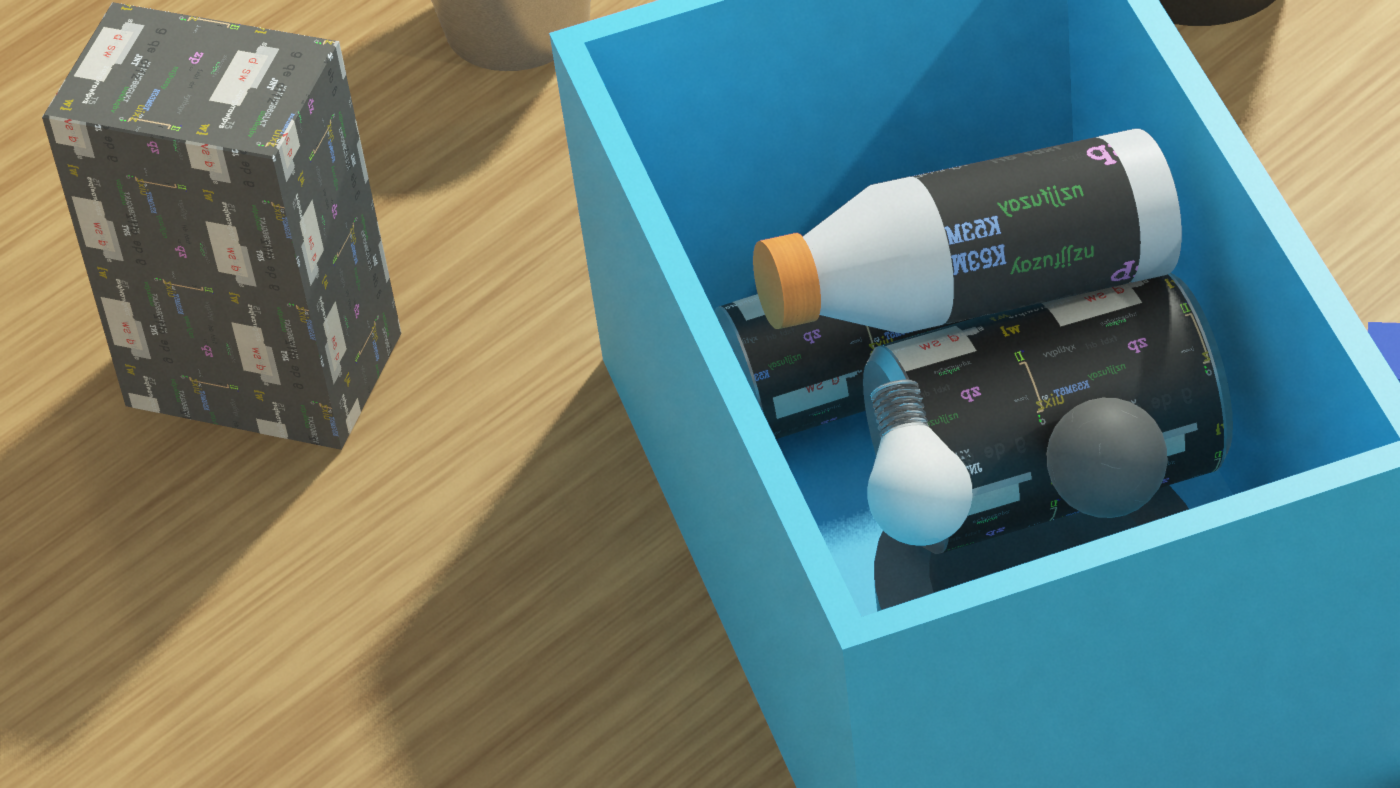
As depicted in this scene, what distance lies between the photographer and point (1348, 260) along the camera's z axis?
1.62 meters

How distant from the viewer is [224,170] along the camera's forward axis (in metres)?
1.50

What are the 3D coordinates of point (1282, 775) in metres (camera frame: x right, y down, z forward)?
(0.195, 0.128, 1.424)

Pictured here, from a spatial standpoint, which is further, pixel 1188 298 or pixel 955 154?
pixel 955 154

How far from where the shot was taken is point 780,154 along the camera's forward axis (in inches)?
61.47

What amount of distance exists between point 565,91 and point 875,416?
0.526 ft

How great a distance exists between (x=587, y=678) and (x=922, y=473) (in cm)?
18.7

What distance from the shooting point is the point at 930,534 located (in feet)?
4.57

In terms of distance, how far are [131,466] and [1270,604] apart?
471 mm

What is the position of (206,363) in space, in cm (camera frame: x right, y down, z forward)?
(-18.4, -1.1, 158.9)

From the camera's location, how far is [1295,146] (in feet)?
5.45

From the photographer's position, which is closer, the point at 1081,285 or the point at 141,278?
the point at 1081,285

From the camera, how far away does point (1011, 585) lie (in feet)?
4.29

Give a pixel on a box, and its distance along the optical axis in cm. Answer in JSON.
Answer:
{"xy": [226, 222], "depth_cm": 152.2}

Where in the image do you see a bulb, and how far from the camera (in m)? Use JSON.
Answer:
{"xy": [914, 471], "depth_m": 1.389}

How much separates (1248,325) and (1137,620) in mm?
161

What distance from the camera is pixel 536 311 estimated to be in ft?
5.38

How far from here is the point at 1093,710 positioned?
4.472ft

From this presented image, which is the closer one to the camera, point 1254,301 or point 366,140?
point 1254,301
